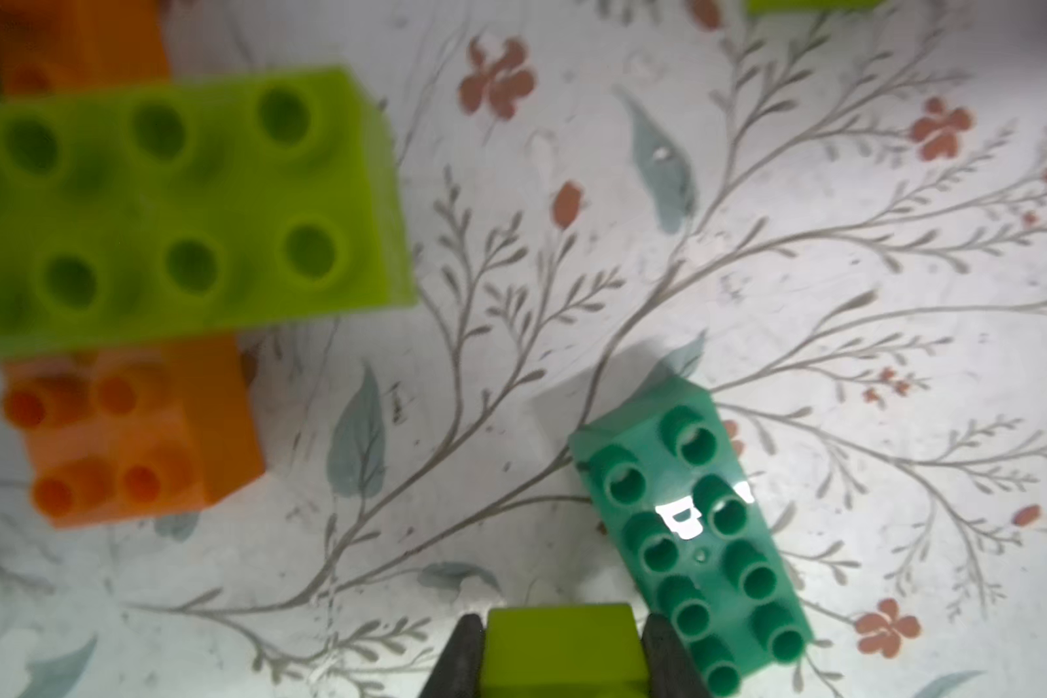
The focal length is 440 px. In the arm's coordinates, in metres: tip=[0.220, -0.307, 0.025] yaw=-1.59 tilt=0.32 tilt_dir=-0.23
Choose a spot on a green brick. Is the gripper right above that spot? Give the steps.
Green brick: pixel (693, 543)
Going straight down, the gripper lands at: (571, 636)
Error right in the picture ≈ 0.026 m
Error up in the picture ≈ 0.018 m
Picture right, in the arm's axes = (cos(yaw), sin(yaw)) = (cos(-1.59), sin(-1.59)) = (-0.019, -1.000)
Picture up, in the arm's axes = (-sin(yaw), cos(yaw)) = (1.000, -0.019)
Move = error right * picture right + error up * picture up = 0.026 * (-0.019, -1.000) + 0.018 * (1.000, -0.019) = (0.018, -0.026) m
Goal = tip + move = (0.220, -0.307) + (0.018, -0.026) = (0.238, -0.333) m
Length of the move = sqrt(0.018^2 + (-0.026)^2) = 0.032 m
Lined up (within 0.02 m)? 0.032 >= 0.02, so no
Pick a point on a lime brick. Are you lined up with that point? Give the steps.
Lime brick: pixel (561, 669)
Going straight down, the gripper lands at: (571, 636)
Error right in the picture ≈ -0.003 m
Error up in the picture ≈ 0.008 m (as if seen from straight overhead; perspective puts the point's pixel below the landing spot)
Picture right, in the arm's axes = (cos(yaw), sin(yaw)) = (cos(-1.59), sin(-1.59)) = (-0.019, -1.000)
Picture up, in the arm's axes = (-sin(yaw), cos(yaw)) = (1.000, -0.019)
Move = error right * picture right + error up * picture up = -0.003 * (-0.019, -1.000) + 0.008 * (1.000, -0.019) = (0.008, 0.003) m
Goal = tip + move = (0.220, -0.307) + (0.008, 0.003) = (0.228, -0.304) m
Length of the move = sqrt(0.008^2 + 0.003^2) = 0.009 m
Lined up (within 0.02 m)? 0.009 < 0.02, so yes
